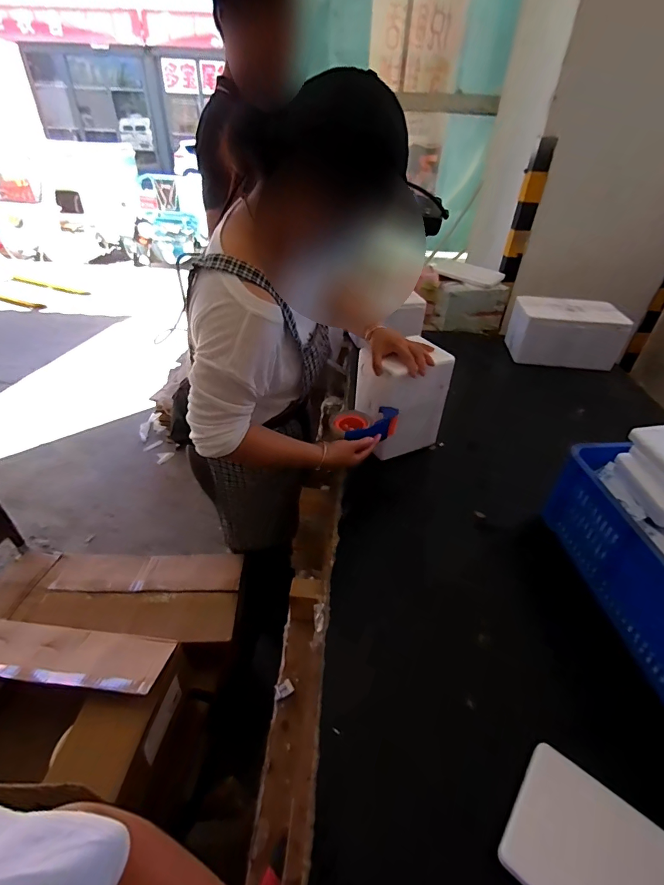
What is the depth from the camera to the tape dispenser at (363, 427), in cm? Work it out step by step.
Opposite edges: (331, 424), (396, 424)
Real size across the line of sight ~ 14.4 cm
Apparent size = 396 - 331 = 65 px
Focal length ~ 400 px
Depth = focal length * real size / apparent size = 400 * 14.4 / 65 = 88.6 cm
